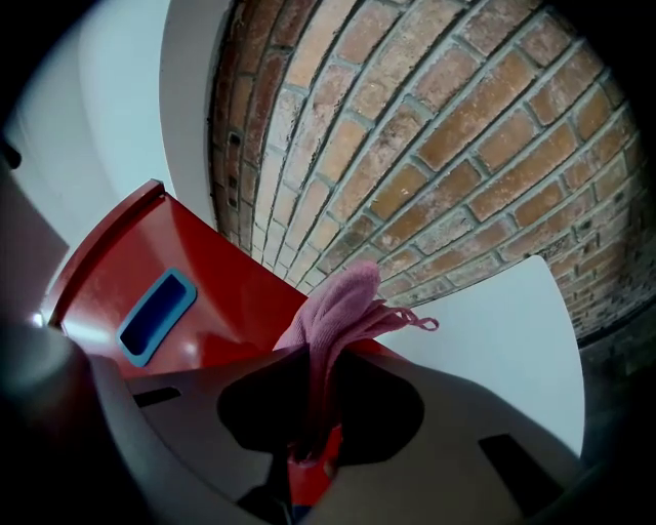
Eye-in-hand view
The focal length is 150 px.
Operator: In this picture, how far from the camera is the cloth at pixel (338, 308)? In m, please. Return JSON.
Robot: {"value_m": 0.099}
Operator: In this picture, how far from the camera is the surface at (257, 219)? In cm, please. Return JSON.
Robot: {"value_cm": 43.3}
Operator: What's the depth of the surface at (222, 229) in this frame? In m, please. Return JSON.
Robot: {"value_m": 0.556}
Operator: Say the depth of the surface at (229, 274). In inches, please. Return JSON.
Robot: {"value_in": 4.7}
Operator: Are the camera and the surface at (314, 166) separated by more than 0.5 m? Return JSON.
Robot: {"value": false}
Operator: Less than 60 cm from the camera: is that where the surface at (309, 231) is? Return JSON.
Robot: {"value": true}
